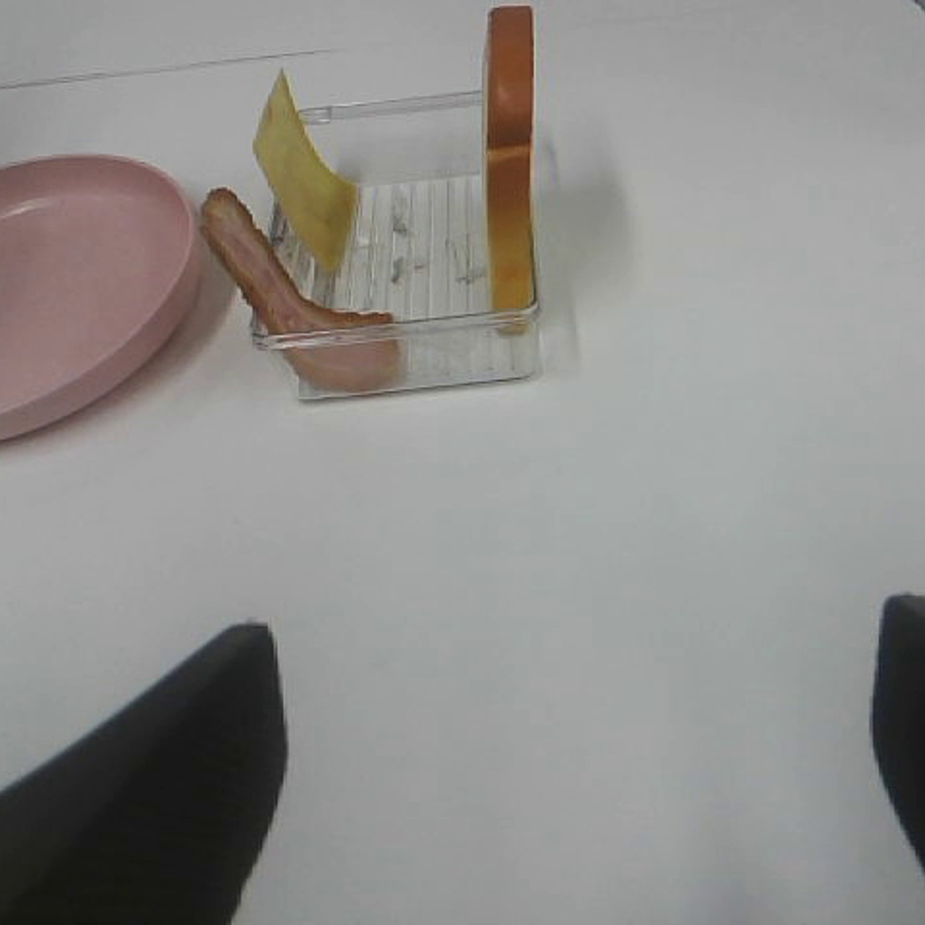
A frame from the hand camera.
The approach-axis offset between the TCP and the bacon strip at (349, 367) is 34.1 cm.
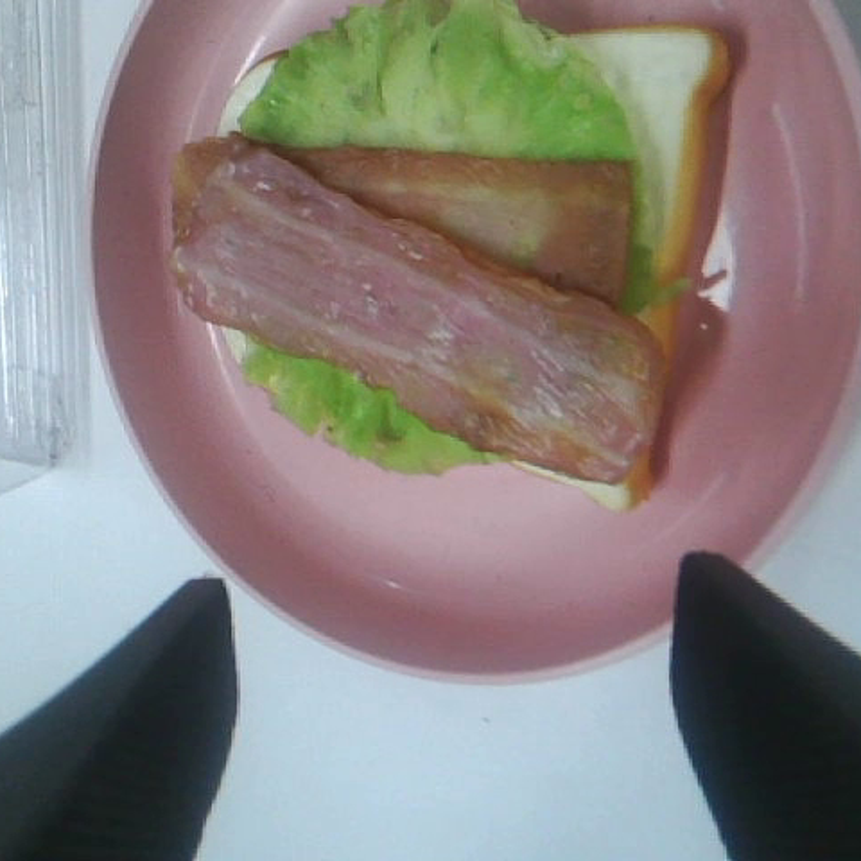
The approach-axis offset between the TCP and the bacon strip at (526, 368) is 9.4 cm.
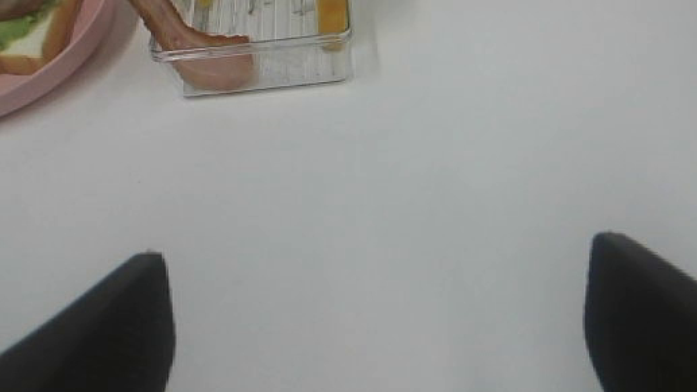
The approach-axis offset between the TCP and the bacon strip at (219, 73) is 34.1 cm.
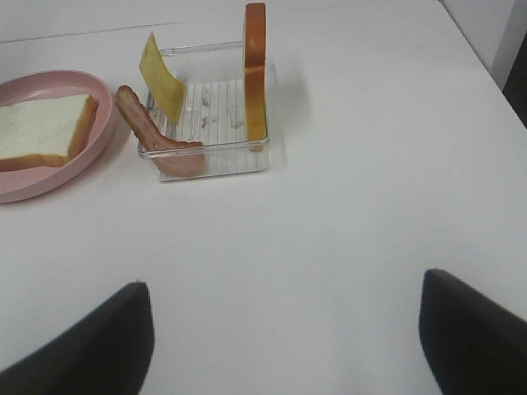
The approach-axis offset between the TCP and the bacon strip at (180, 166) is 34.1 cm.
